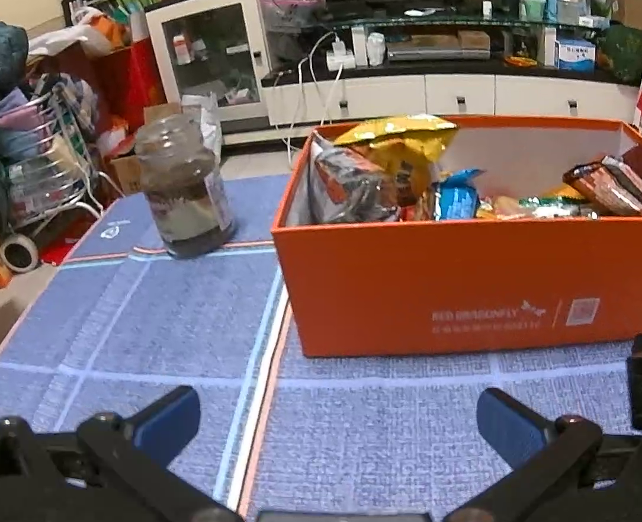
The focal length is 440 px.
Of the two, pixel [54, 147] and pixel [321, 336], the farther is pixel [54, 147].
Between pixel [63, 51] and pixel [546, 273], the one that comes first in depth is pixel [546, 273].
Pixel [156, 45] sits 1.55 meters from the camera.
